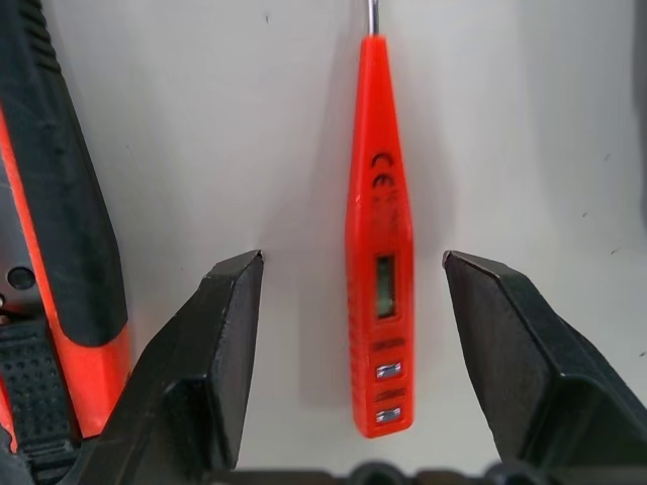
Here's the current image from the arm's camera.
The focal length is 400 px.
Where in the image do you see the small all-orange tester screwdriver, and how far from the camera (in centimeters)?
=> <380, 262>, 10.2 centimetres
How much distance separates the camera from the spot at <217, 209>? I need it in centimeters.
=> 9.9 centimetres
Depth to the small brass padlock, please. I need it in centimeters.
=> Not in frame
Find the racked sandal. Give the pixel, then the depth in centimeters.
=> Not in this picture
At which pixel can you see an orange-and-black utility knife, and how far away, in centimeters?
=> <51, 254>, 8.4 centimetres
